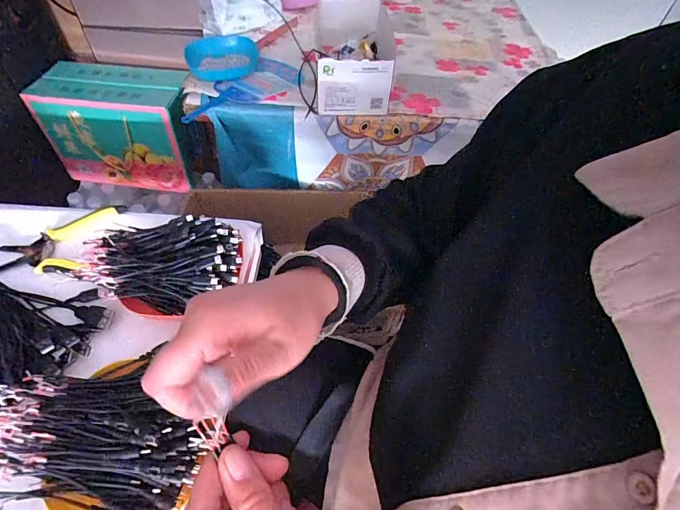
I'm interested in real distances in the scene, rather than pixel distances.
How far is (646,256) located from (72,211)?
2.017ft

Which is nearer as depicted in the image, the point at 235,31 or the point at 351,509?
the point at 351,509

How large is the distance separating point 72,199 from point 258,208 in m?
0.499

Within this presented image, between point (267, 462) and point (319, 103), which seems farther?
point (319, 103)

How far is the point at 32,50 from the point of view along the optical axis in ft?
2.548

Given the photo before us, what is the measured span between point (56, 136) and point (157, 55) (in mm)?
295

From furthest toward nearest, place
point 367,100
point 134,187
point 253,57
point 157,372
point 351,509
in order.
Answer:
point 134,187 > point 253,57 > point 367,100 > point 351,509 > point 157,372

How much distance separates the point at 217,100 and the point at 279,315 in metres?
0.571

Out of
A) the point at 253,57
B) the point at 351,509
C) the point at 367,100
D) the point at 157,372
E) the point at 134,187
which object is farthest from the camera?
the point at 134,187

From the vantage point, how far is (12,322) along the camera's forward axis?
1.307 ft

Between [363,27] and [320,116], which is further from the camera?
[363,27]

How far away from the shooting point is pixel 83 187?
3.058ft

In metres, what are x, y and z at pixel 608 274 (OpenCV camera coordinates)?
(0.103, 0.008, 0.156)

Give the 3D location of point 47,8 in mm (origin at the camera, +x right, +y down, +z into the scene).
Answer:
(-626, -527, 774)

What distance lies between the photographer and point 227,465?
193mm

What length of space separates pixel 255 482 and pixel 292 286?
0.116m

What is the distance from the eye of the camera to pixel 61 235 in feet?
1.582

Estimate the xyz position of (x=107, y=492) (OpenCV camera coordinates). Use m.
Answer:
(-0.188, 0.192, 0.296)

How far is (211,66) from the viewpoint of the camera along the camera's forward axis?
0.712m

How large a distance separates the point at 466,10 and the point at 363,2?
1.182 ft

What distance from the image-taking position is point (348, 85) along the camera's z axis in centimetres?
62.3

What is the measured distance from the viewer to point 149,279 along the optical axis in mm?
404

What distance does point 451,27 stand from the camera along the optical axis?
909mm
